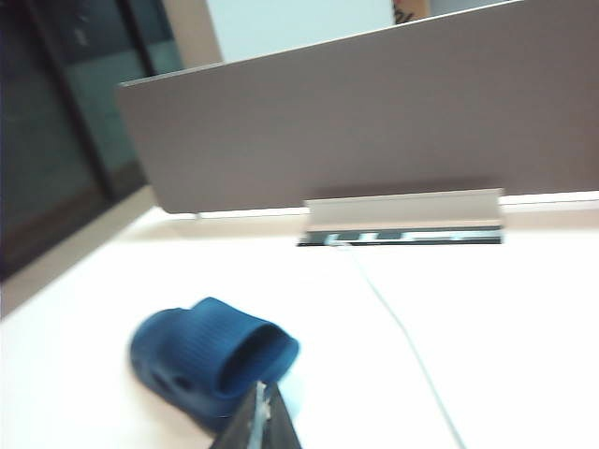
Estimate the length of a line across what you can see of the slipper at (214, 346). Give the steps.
True size ≈ 14.3 cm
Opposite edges: (175, 405), (239, 310)
Size in pixels = √((239 − 175)² + (405 − 310)²) = 115 px
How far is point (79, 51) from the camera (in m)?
3.374
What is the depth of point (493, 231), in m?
0.742
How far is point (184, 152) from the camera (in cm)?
96.8
